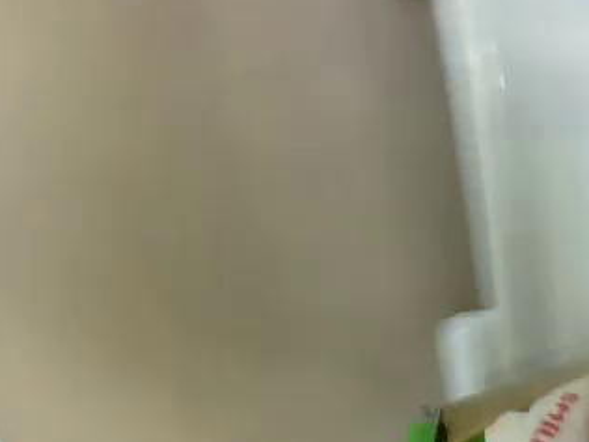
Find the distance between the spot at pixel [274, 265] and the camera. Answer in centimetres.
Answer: 23.9 centimetres.
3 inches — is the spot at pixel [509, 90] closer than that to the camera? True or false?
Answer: False.
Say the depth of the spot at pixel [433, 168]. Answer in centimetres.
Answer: 21.2 centimetres.
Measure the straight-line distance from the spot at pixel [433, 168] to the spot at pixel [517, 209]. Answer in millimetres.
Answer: 30 millimetres.
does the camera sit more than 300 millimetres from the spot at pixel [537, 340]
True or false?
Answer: False.
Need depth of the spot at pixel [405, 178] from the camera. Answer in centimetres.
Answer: 21.6 centimetres.
